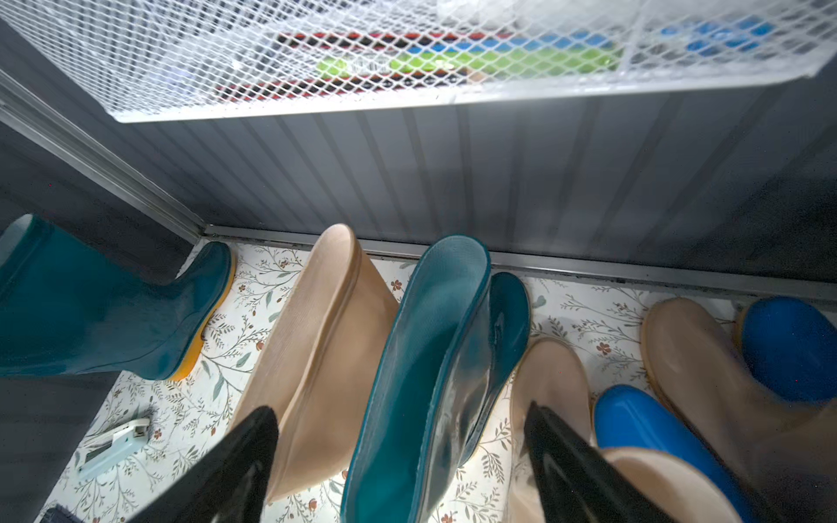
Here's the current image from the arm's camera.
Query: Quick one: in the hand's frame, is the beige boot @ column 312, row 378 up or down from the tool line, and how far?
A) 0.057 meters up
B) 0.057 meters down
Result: B
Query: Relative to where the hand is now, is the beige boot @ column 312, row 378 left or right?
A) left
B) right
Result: A
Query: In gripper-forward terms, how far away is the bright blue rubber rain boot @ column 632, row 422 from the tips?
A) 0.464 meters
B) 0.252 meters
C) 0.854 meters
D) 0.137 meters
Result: D
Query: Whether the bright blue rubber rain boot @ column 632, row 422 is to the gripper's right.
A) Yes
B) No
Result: A
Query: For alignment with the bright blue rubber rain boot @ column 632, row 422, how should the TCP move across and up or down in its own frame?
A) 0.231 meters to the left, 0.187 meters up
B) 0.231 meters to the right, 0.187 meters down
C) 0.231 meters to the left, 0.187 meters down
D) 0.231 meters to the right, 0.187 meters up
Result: B
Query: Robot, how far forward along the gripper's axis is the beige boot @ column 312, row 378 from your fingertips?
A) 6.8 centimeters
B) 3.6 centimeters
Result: A
